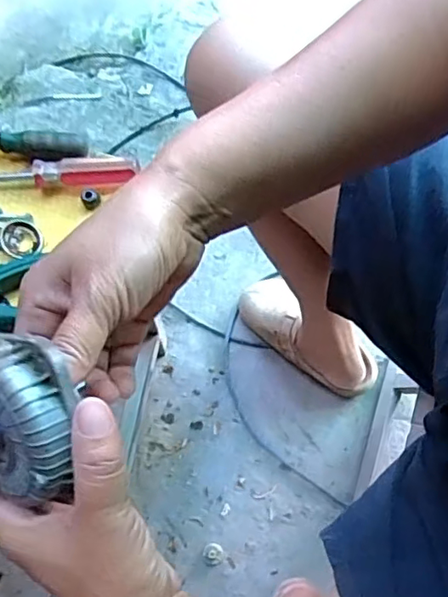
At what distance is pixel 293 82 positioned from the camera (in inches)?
12.29

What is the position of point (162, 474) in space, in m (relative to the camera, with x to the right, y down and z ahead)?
(-0.091, 0.269, 0.818)

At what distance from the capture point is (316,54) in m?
0.314

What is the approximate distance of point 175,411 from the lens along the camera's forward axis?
86.5 centimetres

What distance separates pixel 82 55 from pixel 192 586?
0.945 metres

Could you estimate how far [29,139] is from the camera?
511 mm

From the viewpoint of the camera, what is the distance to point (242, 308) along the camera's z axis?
897mm

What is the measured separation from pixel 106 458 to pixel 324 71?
0.221m

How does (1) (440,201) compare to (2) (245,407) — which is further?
(2) (245,407)

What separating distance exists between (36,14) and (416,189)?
37.94 inches

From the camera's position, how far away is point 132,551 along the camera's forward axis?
245 mm

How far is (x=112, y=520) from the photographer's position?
0.799 feet

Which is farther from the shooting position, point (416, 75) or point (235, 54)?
point (235, 54)

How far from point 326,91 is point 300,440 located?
0.611 m

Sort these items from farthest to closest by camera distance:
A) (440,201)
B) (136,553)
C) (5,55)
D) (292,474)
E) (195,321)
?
(5,55) > (195,321) > (292,474) > (440,201) > (136,553)

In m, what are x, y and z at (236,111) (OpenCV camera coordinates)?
(0.008, -0.088, 0.307)

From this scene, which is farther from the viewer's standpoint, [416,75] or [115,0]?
[115,0]

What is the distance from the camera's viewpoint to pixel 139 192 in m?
0.290

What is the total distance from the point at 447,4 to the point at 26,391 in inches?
10.89

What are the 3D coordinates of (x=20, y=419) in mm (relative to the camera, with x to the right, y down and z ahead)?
(-85, 53, 238)

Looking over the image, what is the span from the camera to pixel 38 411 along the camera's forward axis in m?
0.241

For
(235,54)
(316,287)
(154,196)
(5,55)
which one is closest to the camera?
(154,196)

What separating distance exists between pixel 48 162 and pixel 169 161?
244mm
